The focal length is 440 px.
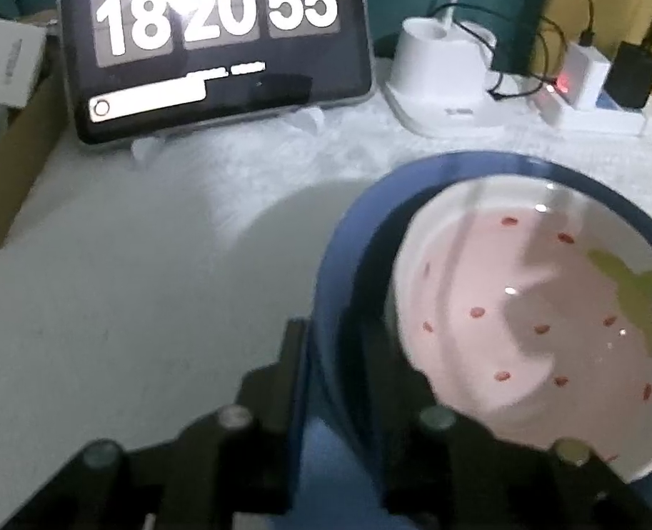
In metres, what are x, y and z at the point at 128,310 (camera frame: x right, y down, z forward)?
(-0.112, 0.027, 0.230)

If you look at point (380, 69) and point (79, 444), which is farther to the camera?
point (380, 69)

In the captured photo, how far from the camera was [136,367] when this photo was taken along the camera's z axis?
0.689 feet

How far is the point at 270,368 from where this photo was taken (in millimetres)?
102

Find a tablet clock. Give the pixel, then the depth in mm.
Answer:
(213, 29), 289 mm

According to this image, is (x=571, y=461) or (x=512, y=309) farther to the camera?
(x=512, y=309)

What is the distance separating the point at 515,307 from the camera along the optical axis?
7.07 inches

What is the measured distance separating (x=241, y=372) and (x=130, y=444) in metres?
0.07

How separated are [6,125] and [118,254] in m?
0.12

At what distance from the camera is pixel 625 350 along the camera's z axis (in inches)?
5.67

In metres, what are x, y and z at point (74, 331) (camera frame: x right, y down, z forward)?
(-0.142, 0.040, 0.217)

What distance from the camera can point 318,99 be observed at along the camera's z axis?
0.34 metres

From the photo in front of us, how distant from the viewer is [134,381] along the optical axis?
205mm

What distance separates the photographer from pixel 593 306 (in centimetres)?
16.3

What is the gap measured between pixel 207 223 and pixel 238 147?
0.08 meters

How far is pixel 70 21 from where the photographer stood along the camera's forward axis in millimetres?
246

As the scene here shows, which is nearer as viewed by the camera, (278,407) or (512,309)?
(278,407)

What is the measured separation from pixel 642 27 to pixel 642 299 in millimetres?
426
